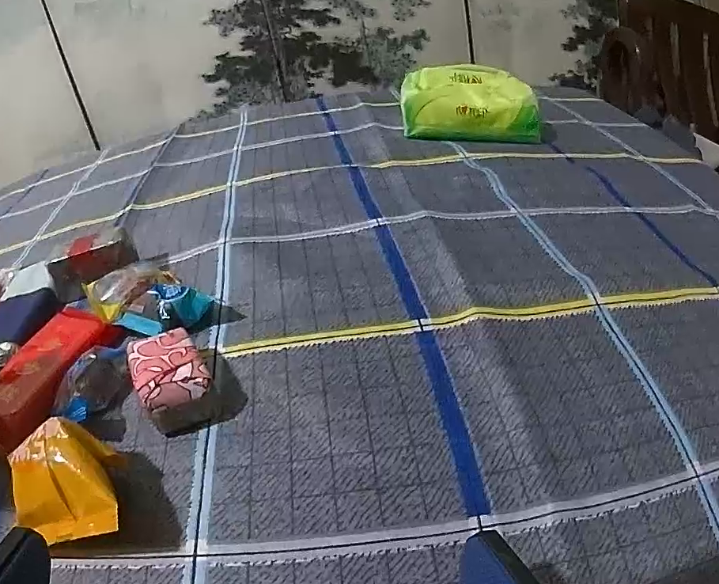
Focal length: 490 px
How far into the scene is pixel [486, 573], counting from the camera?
9 cm.

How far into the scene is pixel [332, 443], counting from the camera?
19 cm.

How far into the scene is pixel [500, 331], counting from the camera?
23 cm.

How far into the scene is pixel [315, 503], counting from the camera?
17 cm.

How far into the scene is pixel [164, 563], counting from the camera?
15 cm.

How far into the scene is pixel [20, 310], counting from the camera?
27 cm.

